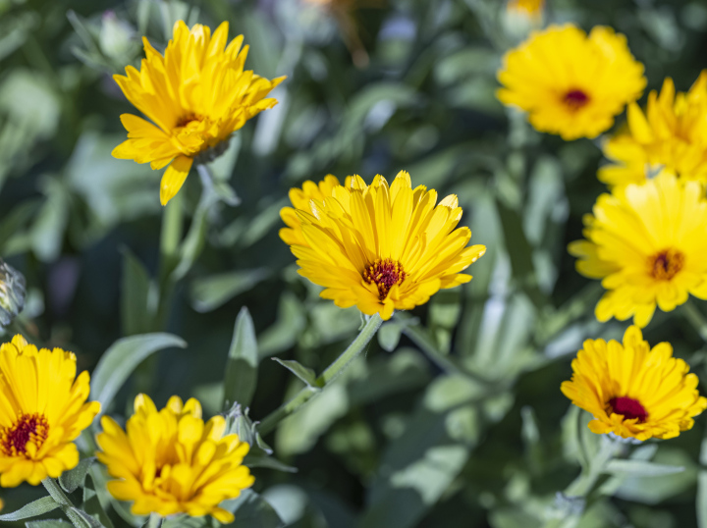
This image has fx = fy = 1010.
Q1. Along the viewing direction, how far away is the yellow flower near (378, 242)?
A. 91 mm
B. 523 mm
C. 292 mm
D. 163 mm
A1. C

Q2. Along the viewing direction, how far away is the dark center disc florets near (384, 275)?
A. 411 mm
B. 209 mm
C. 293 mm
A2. C

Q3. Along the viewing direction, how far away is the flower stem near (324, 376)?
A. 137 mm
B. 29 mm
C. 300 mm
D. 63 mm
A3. C

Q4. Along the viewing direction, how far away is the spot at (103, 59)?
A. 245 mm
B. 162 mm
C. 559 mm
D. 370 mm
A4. D

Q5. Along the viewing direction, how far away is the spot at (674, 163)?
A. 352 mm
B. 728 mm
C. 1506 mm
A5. A

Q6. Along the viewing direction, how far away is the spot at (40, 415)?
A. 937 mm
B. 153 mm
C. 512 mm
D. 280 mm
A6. D

